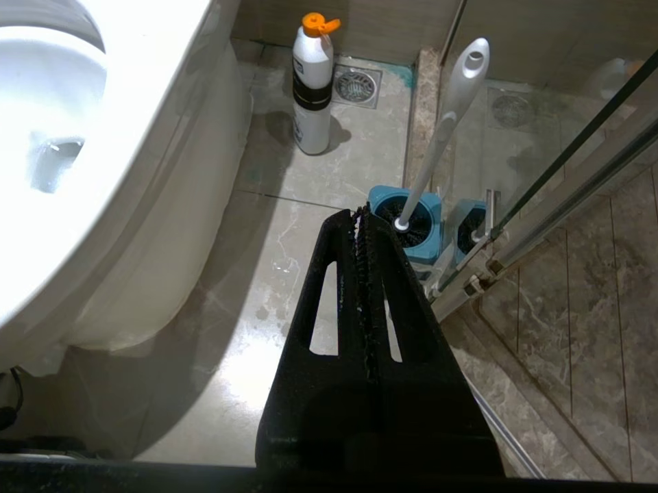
Estimate the distance between the camera and the surface at <365, 90>. I need it in inches. Number only.
35.9
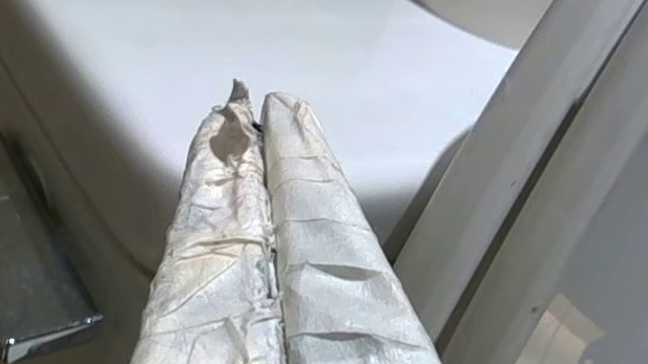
Estimate the distance between the camera and the surface at <570, 159>. I need it in inches. Number only.
6.1
